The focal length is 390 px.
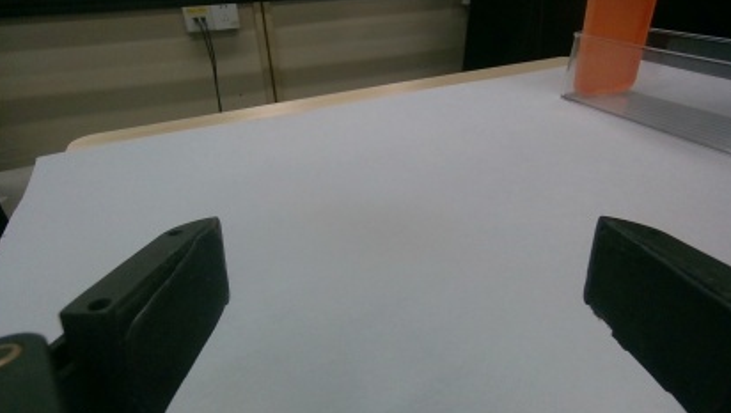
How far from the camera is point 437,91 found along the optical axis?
48.9cm

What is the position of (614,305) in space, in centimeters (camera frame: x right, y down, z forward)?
(5.6, 2.2, 8.5)

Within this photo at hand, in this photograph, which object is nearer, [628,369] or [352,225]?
[628,369]

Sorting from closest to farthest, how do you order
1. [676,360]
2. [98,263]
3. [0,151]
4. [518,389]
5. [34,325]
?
1. [676,360]
2. [518,389]
3. [34,325]
4. [98,263]
5. [0,151]

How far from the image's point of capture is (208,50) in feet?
4.364

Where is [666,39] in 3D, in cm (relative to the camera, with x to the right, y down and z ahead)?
(33.5, -18.6, 42.4)

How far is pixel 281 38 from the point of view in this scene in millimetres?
1440

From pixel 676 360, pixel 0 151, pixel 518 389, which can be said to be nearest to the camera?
pixel 676 360

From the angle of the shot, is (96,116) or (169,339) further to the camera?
(96,116)

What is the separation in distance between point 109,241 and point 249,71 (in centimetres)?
132.5

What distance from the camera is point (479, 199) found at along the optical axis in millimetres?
288

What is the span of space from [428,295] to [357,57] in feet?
5.155

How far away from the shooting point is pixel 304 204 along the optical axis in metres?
0.287

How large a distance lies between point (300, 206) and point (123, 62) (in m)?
1.280

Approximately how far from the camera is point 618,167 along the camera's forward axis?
0.323 metres

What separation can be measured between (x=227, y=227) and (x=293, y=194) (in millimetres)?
57

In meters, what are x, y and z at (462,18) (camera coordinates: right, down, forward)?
(0.450, -0.876, 1.786)

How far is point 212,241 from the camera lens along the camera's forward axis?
0.283 ft

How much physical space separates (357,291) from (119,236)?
171mm

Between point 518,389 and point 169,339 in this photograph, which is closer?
point 169,339

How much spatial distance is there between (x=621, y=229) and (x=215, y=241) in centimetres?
9.0

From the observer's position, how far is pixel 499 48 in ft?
4.656

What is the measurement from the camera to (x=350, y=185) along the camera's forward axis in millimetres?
307
